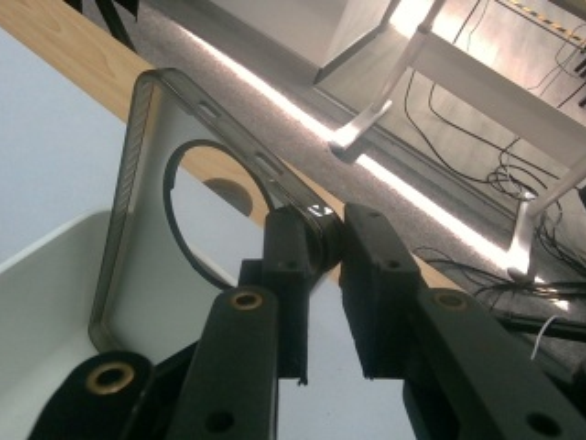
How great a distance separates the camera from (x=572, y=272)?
4.951ft

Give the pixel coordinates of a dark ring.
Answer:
(200, 208)

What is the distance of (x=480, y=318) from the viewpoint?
2.61 inches

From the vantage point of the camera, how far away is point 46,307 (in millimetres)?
172

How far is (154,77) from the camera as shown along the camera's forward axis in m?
0.119

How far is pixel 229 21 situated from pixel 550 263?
1.598 meters

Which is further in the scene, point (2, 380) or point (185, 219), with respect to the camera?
point (185, 219)

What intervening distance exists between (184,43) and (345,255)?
65.35 inches

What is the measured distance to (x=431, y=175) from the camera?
5.139ft

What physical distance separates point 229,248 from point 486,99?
1461mm

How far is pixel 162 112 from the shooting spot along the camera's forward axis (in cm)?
12.7

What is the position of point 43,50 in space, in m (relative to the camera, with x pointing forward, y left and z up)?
(0.378, 0.242, 0.164)

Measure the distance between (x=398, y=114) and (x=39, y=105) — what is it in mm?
1631

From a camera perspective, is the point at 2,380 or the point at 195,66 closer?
the point at 2,380

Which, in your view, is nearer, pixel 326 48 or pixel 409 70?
pixel 326 48

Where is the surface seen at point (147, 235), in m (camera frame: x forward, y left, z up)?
(0.166, 0.061, -0.007)

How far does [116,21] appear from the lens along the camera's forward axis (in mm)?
1346

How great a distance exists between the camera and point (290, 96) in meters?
1.566
